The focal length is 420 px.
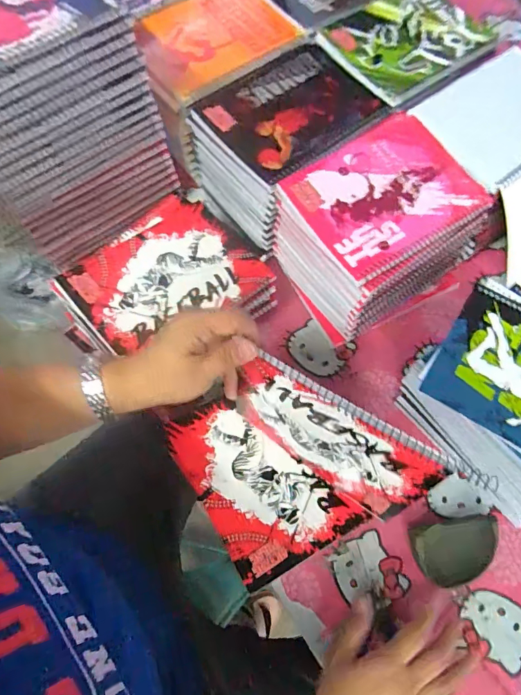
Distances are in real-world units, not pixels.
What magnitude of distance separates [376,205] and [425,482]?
31.8 cm

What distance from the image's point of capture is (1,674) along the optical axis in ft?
0.618

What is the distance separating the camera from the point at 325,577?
417 mm

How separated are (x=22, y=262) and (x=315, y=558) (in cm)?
132.8

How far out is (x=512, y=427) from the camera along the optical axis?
37.6cm

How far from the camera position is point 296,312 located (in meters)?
0.580

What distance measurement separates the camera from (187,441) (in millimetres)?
456

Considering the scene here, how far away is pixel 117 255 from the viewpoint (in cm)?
52.7

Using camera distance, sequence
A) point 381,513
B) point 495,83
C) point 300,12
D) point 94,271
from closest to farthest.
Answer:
point 381,513 < point 94,271 < point 495,83 < point 300,12

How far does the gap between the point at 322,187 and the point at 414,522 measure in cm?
38.6

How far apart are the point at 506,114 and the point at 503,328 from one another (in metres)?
0.289

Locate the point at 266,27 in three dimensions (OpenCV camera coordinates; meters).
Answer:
(0.013, -0.414, 0.643)

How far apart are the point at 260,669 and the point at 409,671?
0.178 metres

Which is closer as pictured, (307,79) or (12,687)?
(12,687)

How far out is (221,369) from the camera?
34.5cm

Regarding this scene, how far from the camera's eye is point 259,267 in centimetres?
52.0

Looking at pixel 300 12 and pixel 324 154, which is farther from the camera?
pixel 300 12

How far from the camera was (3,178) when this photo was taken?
0.503m

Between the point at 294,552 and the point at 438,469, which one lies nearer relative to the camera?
the point at 438,469

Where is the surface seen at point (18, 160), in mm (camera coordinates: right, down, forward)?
(-250, -187, 501)

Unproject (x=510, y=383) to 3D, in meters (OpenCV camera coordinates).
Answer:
(0.244, 0.038, 0.395)

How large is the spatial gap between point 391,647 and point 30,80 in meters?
0.614

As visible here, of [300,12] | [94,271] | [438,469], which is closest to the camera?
[438,469]
